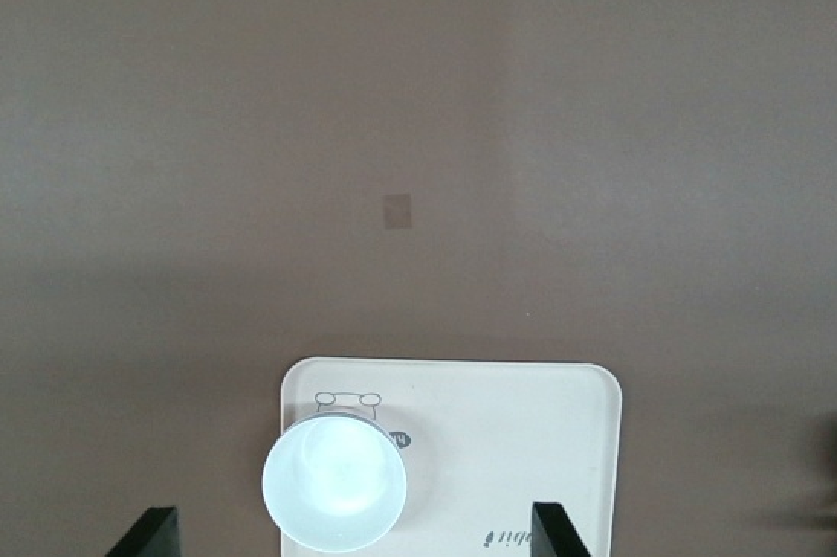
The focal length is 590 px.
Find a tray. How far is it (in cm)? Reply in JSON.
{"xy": [513, 453], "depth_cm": 54.2}
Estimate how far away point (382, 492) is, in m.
0.517
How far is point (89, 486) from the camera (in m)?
0.544
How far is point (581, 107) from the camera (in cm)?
50.8
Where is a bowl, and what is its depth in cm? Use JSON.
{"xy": [333, 482], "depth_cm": 52.8}
